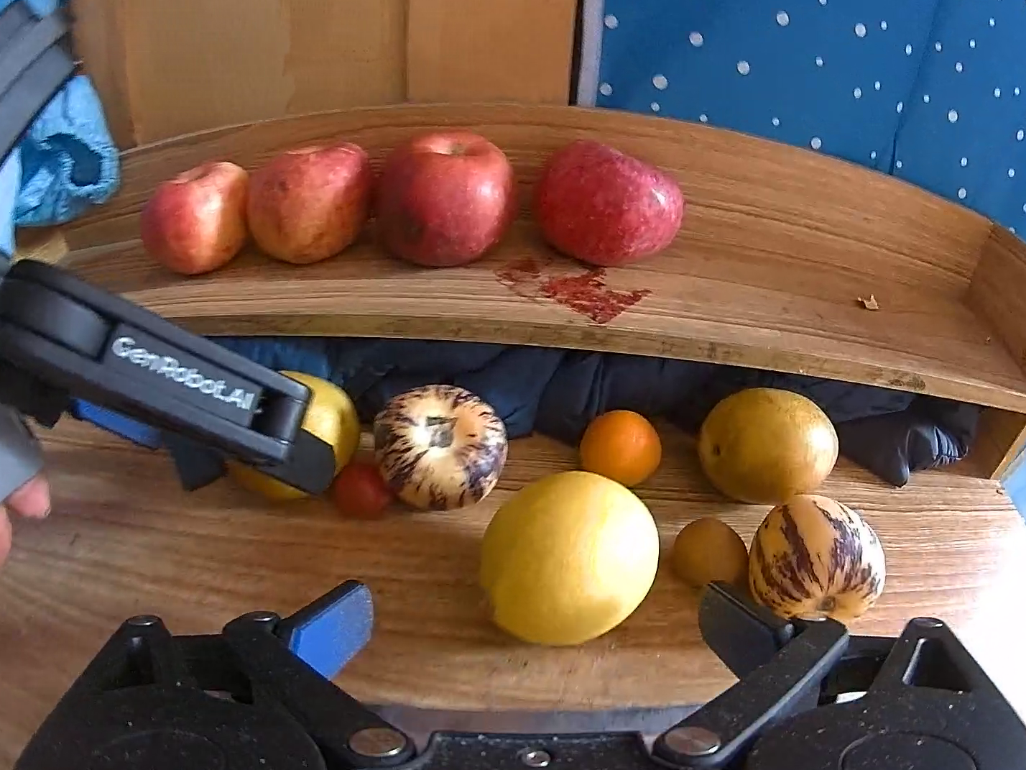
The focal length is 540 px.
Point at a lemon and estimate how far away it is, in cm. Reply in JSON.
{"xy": [332, 418], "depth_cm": 19.9}
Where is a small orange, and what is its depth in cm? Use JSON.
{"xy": [619, 446], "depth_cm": 22.3}
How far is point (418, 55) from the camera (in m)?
0.226
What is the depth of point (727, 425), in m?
0.215
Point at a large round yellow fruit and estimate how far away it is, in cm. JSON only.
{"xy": [571, 547], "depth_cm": 15.8}
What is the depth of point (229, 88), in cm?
23.5
